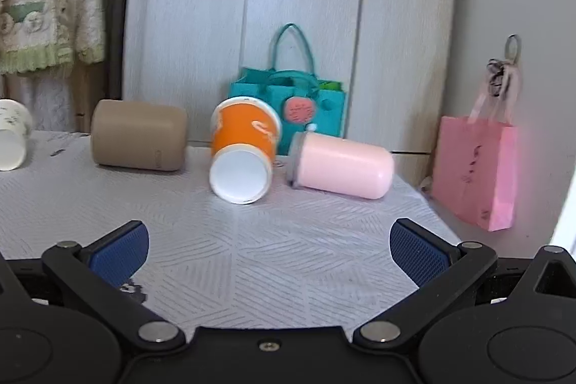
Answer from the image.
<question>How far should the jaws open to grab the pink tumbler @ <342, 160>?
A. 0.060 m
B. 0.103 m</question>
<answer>A. 0.060 m</answer>
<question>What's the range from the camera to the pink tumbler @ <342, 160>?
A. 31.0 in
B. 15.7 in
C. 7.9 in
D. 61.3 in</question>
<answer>B. 15.7 in</answer>
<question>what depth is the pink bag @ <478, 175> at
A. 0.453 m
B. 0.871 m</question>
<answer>B. 0.871 m</answer>
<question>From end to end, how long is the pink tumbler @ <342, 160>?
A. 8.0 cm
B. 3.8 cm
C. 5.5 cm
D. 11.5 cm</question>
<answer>D. 11.5 cm</answer>
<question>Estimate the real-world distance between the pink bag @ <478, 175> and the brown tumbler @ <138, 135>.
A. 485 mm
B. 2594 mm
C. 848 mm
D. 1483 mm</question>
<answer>C. 848 mm</answer>
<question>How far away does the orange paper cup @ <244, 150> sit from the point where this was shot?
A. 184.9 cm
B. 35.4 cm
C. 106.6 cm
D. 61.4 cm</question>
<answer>B. 35.4 cm</answer>
